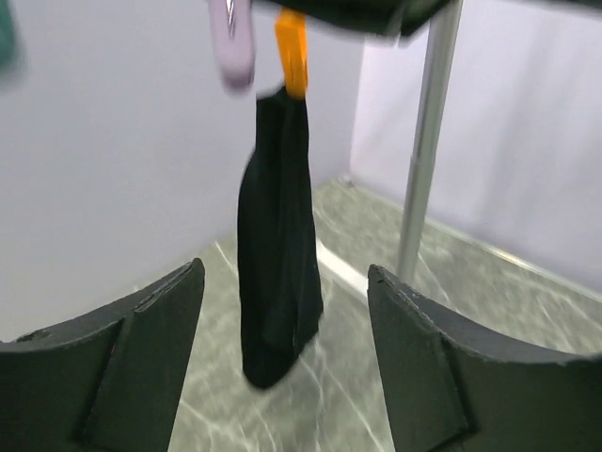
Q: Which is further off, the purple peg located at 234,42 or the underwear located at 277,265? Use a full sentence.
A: Seen from the camera, of the purple peg located at 234,42 and the underwear located at 277,265 the further one is the underwear.
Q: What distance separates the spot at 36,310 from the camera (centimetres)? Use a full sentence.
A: In this image, the depth of the spot at 36,310 is roughly 45.7 cm.
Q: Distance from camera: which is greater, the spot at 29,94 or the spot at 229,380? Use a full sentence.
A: Of the spot at 29,94 and the spot at 229,380, the camera is farther from the spot at 229,380.
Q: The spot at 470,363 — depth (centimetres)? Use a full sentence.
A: The distance from the camera to the spot at 470,363 is 6.0 cm.
